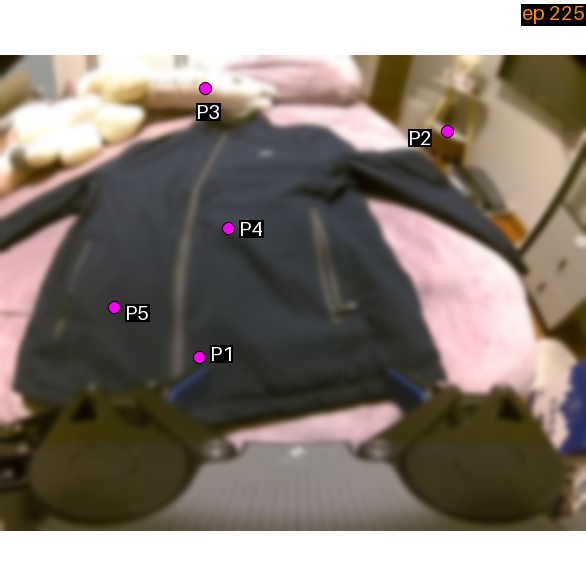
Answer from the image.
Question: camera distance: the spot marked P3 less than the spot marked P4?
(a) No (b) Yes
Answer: a

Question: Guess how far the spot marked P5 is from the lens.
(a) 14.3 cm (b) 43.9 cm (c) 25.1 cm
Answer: c

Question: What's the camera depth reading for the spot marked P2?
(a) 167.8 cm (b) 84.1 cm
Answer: a

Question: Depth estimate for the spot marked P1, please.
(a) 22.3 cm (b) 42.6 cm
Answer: a

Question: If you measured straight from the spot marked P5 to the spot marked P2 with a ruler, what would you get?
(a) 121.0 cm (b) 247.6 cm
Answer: b

